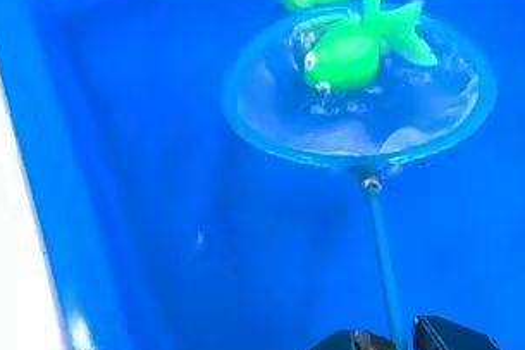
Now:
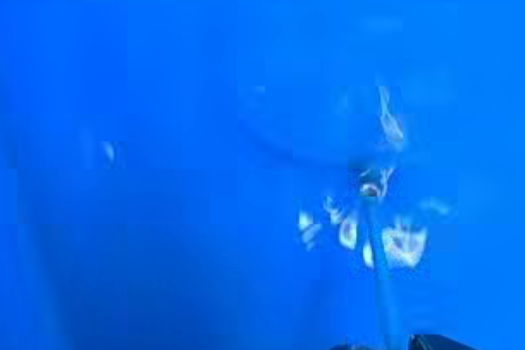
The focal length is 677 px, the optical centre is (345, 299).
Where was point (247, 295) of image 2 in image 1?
out of view
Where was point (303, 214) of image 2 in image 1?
out of view
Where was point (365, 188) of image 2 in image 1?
moved
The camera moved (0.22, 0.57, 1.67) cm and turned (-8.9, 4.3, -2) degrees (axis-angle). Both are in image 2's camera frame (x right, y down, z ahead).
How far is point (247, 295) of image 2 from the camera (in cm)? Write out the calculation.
In image 1: out of view, so can't triangulate
Depth by eye: about 13.2 cm
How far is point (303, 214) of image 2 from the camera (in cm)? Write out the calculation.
In image 1: out of view, so can't triangulate
Depth by eye: about 14.2 cm
